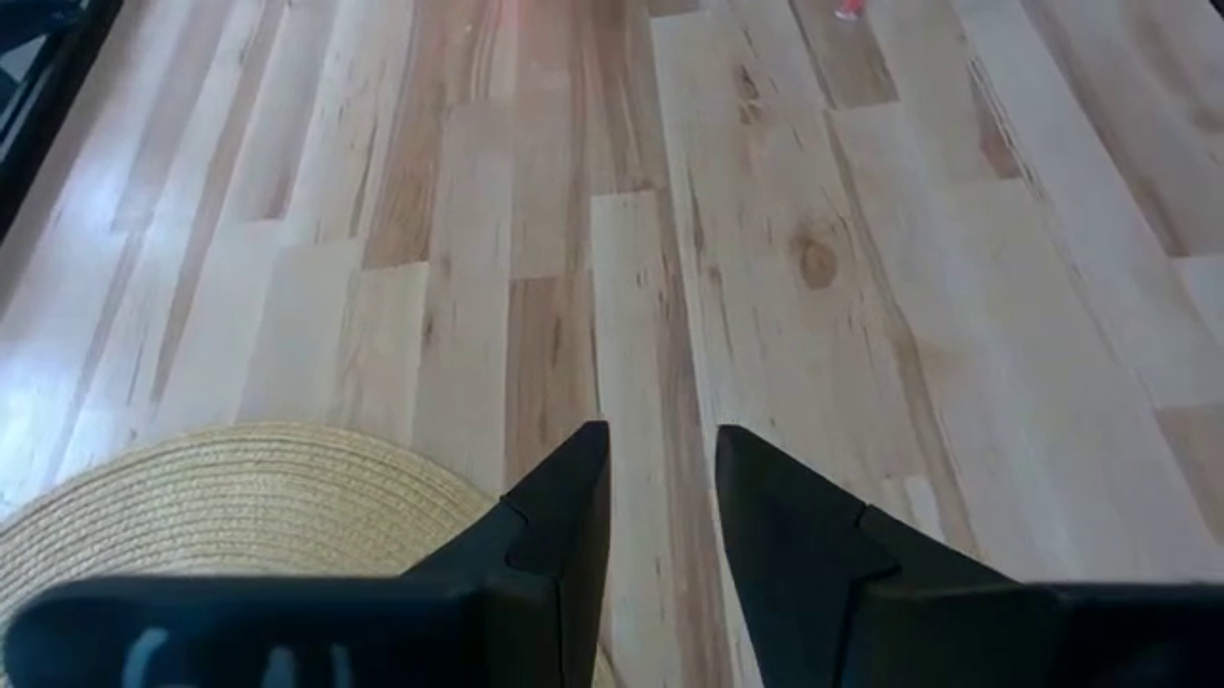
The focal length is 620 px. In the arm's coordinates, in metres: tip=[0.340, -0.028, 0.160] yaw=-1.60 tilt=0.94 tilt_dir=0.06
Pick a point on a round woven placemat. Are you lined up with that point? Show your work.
Round woven placemat: pixel (274, 497)
Spot straight below the gripper: (691, 618)
Gap right in the picture ≈ -0.183 m
Gap up in the picture ≈ 0.053 m
Picture right, in the arm's axes = (cos(yaw), sin(yaw)) = (cos(-1.60), sin(-1.60)) = (-0.029, -1.000)
Picture up, in the arm's axes = (-sin(yaw), cos(yaw)) = (1.000, -0.029)
Move = gap right · picture right + gap up · picture up = -0.183 · (-0.029, -1.000) + 0.053 · (1.000, -0.029) = (0.058, 0.181) m
New position = tip + move = (0.340, -0.028) + (0.058, 0.181) = (0.398, 0.153) m
Distance to move = √(0.058² + 0.181²) = 0.190 m
Lined up (within 0.02 m)? 0.190 ≥ 0.02, so no
